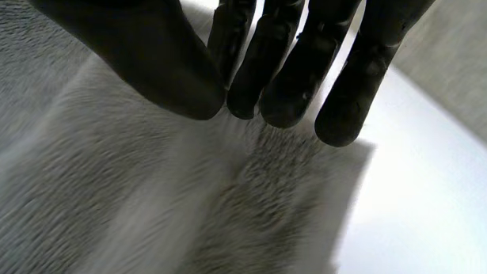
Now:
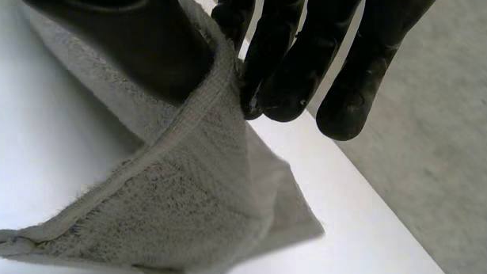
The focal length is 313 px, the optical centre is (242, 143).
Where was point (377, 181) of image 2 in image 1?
out of view
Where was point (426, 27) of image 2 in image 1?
out of view
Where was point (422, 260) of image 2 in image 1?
out of view
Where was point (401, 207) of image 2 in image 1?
out of view
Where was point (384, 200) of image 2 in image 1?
out of view
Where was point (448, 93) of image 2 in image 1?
out of view
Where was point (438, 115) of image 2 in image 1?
out of view
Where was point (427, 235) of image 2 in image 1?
out of view
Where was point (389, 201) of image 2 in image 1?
out of view
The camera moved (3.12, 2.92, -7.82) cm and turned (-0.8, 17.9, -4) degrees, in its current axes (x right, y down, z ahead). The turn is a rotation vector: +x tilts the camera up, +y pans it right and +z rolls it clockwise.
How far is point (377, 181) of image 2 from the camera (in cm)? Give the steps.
Same point in image 1: out of view, so can't triangulate
Estimated depth: about 68.1 cm
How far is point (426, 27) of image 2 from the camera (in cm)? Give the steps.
Same point in image 1: out of view, so can't triangulate
Estimated depth: about 58.5 cm
